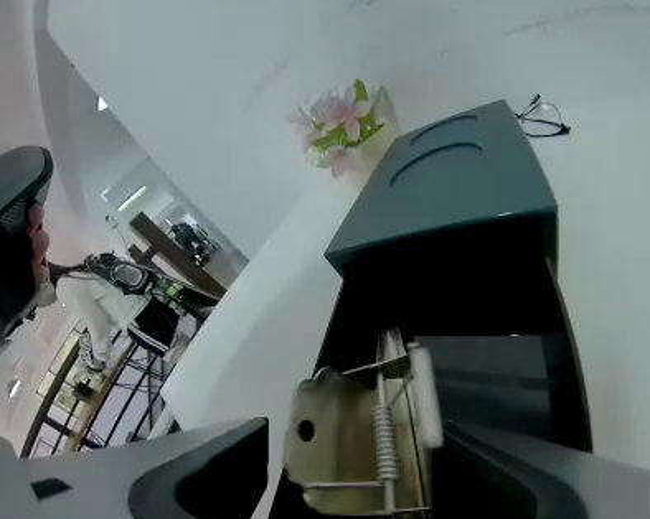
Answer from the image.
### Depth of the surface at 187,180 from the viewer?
About 96.2 centimetres

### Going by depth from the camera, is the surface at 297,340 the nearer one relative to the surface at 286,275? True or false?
True

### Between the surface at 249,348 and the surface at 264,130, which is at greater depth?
The surface at 264,130

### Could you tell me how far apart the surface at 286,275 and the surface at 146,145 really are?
About 98.3 centimetres

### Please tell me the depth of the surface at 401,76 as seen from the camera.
About 39.2 centimetres

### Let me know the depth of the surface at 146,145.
About 90.9 centimetres

